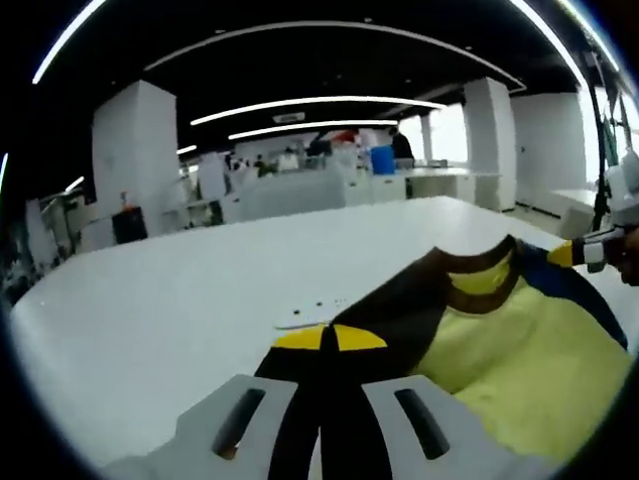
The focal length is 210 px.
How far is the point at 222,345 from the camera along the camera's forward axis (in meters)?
0.222

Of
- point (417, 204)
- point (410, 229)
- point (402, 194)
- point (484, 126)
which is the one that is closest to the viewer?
point (410, 229)

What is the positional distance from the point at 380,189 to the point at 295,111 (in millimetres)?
4446

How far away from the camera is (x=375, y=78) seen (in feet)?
11.329

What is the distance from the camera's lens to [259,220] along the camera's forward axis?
81.6 cm

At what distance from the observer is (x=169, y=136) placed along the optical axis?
2.380 metres

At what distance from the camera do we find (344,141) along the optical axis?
5.576 m

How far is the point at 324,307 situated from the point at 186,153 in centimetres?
644.3

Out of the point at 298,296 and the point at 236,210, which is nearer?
the point at 298,296

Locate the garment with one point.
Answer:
(510,371)

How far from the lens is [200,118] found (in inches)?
157.37

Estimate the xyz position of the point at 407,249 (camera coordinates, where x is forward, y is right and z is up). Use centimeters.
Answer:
(42.3, 18.5, -2.1)

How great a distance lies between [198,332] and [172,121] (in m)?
3.643

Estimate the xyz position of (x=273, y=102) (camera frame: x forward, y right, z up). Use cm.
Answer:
(408.2, -107.7, 312.5)

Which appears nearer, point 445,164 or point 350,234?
point 350,234

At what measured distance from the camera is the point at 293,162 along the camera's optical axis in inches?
216.63

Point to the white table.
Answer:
(147,301)

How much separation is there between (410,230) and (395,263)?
0.193 meters

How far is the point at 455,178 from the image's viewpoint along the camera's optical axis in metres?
2.301
